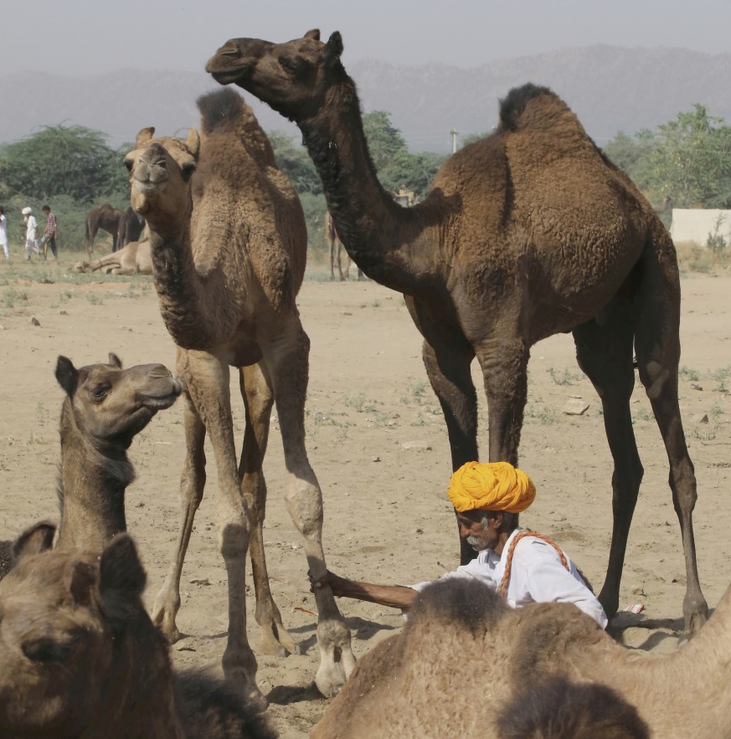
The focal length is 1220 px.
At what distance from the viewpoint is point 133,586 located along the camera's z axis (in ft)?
8.67

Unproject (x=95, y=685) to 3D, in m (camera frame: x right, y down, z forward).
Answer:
(-0.56, 0.66, 2.56)

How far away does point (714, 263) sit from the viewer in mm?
30234

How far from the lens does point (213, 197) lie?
583 cm

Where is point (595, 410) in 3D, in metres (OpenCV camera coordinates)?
(2.24, 0.40, 11.88)

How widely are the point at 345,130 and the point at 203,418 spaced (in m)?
1.43

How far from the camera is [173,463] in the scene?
9.49 m

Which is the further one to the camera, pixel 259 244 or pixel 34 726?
pixel 259 244

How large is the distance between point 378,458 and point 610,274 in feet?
13.8

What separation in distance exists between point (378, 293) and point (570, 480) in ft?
45.5

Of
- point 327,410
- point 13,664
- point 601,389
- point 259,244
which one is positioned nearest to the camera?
point 13,664

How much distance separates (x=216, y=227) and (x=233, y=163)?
466mm

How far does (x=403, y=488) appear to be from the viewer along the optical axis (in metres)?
9.05

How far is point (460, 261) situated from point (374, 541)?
2578mm

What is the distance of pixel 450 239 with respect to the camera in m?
5.70

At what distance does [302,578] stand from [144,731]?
425cm

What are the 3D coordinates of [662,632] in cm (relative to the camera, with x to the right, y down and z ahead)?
(151, 134, 620)

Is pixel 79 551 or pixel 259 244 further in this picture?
pixel 259 244

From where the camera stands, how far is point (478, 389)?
1279 cm

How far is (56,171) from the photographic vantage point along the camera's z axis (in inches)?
1822

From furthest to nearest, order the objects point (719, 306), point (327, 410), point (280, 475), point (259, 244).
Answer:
point (719, 306) > point (327, 410) > point (280, 475) > point (259, 244)

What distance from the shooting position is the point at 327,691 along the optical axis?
5.34 metres

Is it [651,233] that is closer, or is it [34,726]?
[34,726]
